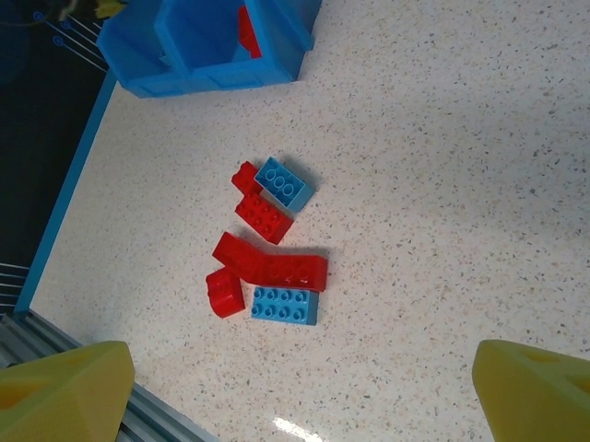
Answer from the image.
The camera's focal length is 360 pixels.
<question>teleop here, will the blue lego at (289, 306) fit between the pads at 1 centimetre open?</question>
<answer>no</answer>
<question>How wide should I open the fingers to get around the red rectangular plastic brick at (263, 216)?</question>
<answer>3.1 centimetres</answer>
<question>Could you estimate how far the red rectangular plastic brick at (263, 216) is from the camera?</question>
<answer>38.4 centimetres</answer>
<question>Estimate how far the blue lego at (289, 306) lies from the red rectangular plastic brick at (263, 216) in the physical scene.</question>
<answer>10.0 centimetres</answer>
